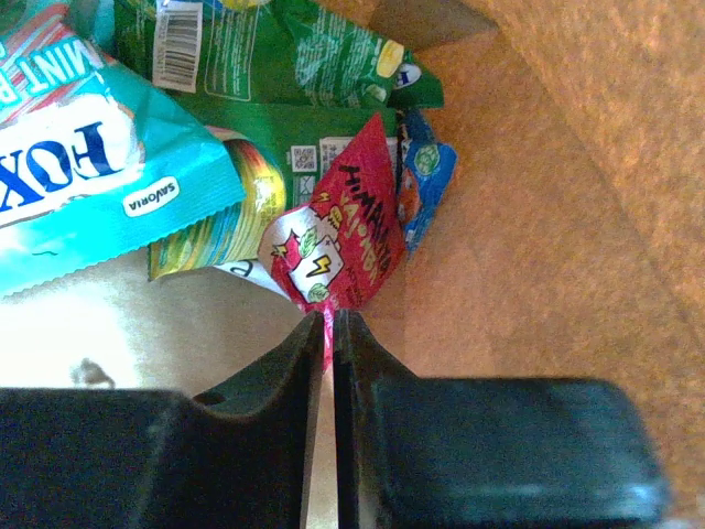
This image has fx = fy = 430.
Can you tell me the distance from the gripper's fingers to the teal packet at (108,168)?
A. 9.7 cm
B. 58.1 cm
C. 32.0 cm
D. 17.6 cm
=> A
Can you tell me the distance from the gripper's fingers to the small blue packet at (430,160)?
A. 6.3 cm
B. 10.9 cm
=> B
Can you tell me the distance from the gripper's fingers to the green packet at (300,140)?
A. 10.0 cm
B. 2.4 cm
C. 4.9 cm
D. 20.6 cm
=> A
